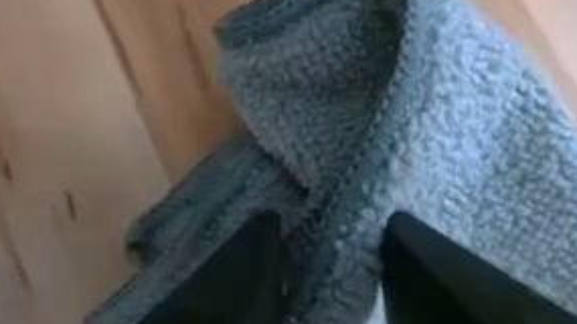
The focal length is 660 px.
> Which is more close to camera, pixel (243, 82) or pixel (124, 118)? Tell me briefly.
Of pixel (243, 82) and pixel (124, 118), the camera is closer to pixel (243, 82).
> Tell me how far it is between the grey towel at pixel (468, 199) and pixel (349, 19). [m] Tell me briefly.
The real-world distance between the grey towel at pixel (468, 199) and pixel (349, 19) is approximately 0.037 metres.
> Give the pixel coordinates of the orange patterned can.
I can't tell, because I don't see any orange patterned can.
